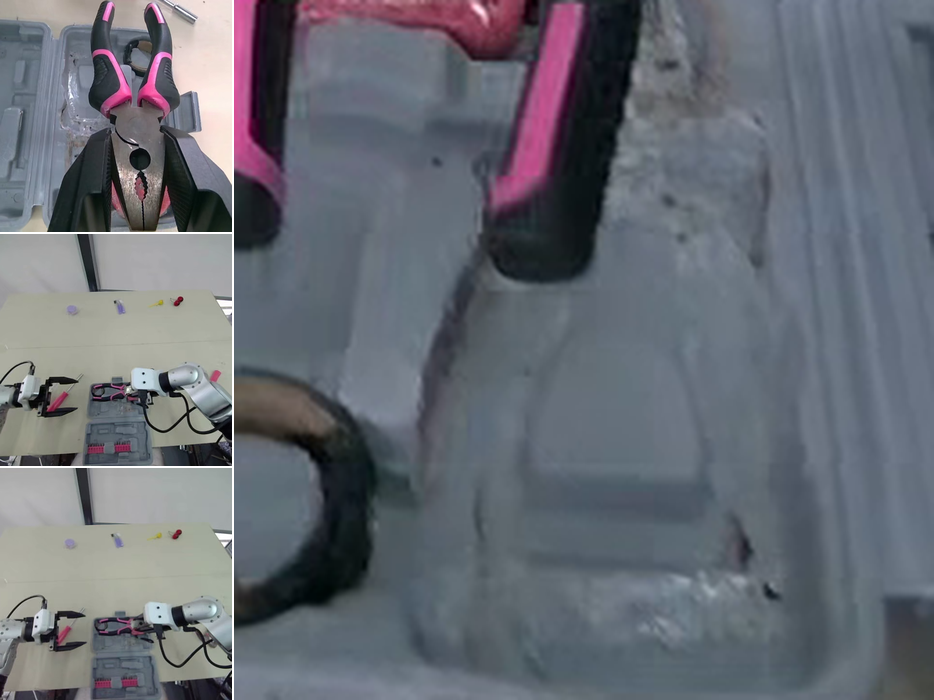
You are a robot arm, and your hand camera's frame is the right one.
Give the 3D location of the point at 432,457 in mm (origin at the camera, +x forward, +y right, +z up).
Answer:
(227, -25, -17)

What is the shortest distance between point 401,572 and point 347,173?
7.8 cm

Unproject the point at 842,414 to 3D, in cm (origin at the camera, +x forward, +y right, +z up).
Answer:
(22.8, 3.9, -1.0)

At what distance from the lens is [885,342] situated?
0.781 ft

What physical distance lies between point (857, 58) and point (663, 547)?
0.110 m

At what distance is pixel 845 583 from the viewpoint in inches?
8.24

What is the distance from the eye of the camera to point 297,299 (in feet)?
0.791

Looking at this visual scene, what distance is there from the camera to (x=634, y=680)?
20.8 centimetres

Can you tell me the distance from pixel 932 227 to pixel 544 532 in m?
0.092

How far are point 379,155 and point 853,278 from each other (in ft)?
0.285

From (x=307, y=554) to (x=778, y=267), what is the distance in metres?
0.094

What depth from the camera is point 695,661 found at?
21.2 cm

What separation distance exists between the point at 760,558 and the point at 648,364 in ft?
0.119

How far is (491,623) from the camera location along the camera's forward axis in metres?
0.212

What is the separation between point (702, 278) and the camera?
0.803 ft

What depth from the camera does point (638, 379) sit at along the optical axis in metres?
0.233

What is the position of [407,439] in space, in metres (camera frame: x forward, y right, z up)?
(0.220, -0.028, -0.014)

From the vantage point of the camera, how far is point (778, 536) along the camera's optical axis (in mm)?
220
